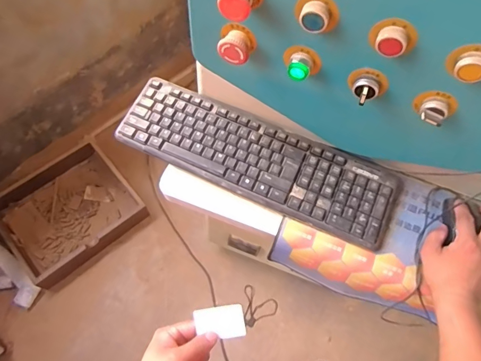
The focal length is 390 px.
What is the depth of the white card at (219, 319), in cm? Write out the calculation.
Opposite edges: (194, 327), (244, 318)
Physical span ≈ 6.3 cm
Span in pixels = √((244 - 194)² + (327 - 318)²) = 51 px
Distance from the camera = focal length × physical span / span in pixels = 390 × 6.3 / 51 = 48.2 cm
